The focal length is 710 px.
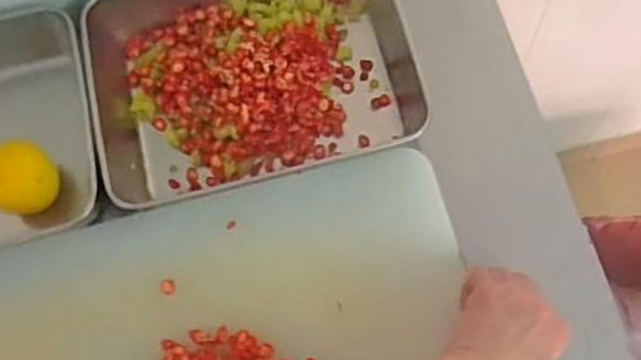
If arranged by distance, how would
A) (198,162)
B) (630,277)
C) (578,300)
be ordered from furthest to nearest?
(630,277), (198,162), (578,300)

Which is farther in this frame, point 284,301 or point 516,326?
point 284,301

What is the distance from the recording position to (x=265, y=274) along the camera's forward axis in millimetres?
552

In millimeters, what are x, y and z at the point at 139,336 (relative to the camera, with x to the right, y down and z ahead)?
(-141, 123, 566)

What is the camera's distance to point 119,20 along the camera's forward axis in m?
0.63

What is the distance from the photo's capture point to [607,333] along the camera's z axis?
0.52m

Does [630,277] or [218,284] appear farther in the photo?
[630,277]

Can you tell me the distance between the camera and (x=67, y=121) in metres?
0.62

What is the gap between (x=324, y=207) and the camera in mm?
550

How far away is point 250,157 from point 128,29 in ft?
0.53

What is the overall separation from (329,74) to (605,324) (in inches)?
11.97

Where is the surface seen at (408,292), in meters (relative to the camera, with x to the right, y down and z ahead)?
(0.068, 0.087, 0.538)

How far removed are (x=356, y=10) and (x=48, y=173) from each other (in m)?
0.29

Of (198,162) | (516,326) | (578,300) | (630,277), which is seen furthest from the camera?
(630,277)

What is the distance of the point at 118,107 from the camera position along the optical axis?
61.5cm

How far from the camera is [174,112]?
602mm

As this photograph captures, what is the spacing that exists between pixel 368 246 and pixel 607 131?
0.87 metres

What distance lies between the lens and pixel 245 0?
62.5 centimetres

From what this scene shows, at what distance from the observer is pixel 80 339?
1.857 ft

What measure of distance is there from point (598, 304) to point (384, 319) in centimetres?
16.6

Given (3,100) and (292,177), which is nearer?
(292,177)

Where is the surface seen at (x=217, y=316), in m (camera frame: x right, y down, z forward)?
(-0.080, 0.107, 0.558)
